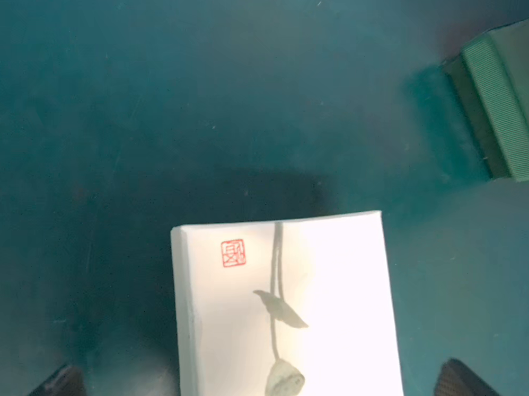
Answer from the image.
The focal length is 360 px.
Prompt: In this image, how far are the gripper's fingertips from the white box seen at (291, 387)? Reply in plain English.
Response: Straight-line range from the fingertips to the white box seen at (291, 387): 4.3 cm.

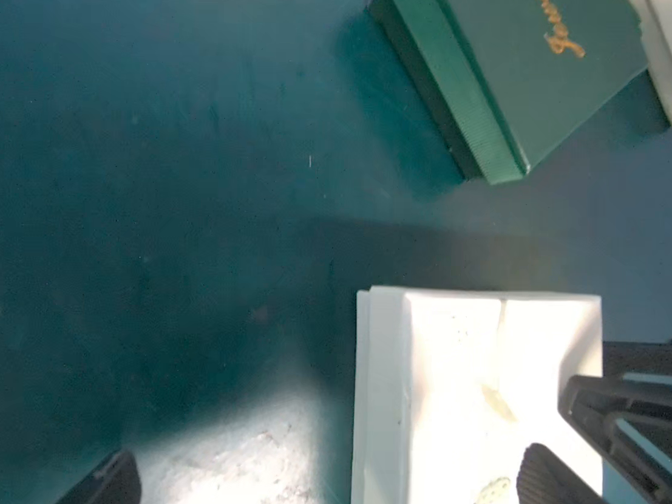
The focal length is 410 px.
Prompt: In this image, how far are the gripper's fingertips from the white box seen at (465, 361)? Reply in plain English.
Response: Straight-line range from the fingertips to the white box seen at (465, 361): 5.6 cm.

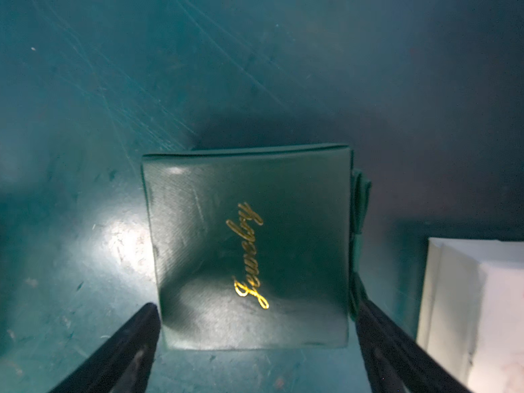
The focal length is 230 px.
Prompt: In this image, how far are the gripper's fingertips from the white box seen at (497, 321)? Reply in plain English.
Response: Straight-line range from the fingertips to the white box seen at (497, 321): 9.9 cm.

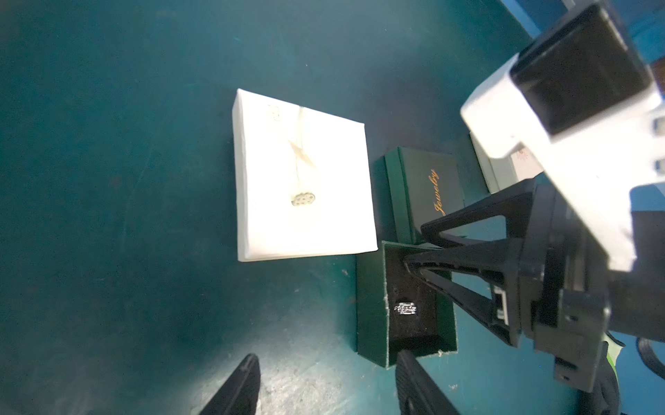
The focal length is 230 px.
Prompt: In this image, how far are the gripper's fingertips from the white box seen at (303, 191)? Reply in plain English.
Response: Straight-line range from the fingertips to the white box seen at (303, 191): 7.9 cm.

